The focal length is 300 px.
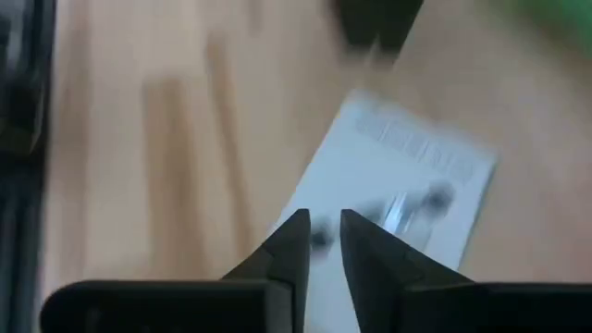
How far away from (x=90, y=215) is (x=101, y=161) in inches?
1.26

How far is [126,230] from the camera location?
15.9cm

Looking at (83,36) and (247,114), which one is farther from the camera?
(83,36)

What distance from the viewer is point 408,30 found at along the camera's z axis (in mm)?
157

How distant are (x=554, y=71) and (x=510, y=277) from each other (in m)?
0.147

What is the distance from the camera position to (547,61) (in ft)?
0.672

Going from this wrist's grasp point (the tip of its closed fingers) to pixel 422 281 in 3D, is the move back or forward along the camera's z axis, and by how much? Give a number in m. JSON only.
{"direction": "back", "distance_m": 0.051}

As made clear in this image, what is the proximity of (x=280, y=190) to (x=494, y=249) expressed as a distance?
0.119 metres

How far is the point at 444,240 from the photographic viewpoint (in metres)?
0.159

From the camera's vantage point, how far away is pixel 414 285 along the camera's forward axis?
0.056m

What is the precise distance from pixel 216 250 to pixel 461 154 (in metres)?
0.149

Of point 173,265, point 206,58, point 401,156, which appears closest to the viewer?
point 173,265

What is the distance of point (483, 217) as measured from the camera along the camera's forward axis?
165 millimetres

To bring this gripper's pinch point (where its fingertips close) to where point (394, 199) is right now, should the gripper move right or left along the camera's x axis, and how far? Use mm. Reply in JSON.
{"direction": "right", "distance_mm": 44}

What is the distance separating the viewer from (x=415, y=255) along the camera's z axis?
0.228 ft

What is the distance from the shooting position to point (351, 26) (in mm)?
125

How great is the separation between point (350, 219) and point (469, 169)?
0.377 ft

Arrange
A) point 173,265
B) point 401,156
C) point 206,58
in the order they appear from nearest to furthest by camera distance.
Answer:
point 173,265 < point 401,156 < point 206,58

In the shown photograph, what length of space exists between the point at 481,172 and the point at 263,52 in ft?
0.512

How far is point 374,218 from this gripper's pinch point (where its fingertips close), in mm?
62

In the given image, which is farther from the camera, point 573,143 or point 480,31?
point 480,31

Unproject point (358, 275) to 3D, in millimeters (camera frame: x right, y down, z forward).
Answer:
(17, 30, 85)

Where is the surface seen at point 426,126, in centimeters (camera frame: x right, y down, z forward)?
(8.0, -2.6, 18.5)

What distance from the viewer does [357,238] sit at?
0.084 meters

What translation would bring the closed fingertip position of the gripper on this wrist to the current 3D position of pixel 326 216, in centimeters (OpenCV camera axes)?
(0.6, 0.8, 5.3)

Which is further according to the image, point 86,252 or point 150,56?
point 150,56

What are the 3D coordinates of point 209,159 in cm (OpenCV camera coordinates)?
(-5.1, -0.5, 17.4)
